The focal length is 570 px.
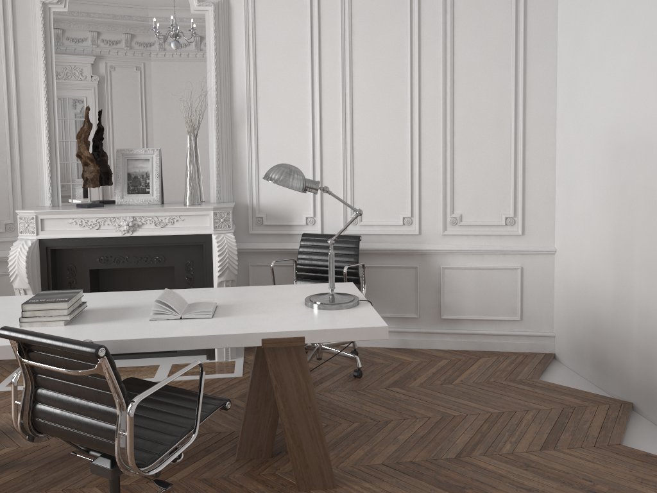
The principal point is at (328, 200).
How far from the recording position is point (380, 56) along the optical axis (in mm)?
4302

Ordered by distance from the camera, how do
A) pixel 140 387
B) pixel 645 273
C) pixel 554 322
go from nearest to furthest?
1. pixel 140 387
2. pixel 645 273
3. pixel 554 322

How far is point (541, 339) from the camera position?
4.26 metres

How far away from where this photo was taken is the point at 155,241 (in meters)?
4.07

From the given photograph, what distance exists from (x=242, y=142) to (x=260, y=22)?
3.09 ft

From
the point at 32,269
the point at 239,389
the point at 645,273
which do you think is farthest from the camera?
the point at 32,269

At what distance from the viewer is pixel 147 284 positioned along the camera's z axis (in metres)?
4.46

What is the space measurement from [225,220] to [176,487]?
1968 mm

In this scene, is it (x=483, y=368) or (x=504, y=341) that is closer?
(x=483, y=368)

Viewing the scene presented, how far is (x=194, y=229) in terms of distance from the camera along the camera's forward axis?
162 inches

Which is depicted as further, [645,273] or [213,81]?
[213,81]

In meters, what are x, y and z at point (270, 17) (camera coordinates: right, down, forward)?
(-0.45, -1.42, 4.41)

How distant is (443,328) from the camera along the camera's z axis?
437cm

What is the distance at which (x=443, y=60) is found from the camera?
4225 millimetres

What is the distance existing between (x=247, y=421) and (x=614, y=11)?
10.4 feet

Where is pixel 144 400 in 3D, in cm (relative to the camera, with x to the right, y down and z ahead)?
(-71, 77, 217)

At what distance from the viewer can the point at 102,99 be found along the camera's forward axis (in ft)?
14.2

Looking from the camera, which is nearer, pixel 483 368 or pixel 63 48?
pixel 483 368

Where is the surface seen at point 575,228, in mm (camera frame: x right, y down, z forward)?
(1712, 197, 3936)

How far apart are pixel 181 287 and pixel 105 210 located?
0.79 m

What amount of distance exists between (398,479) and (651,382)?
1.64 metres

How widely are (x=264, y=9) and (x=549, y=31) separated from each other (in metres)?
2.14

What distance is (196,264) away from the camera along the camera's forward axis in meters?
4.25
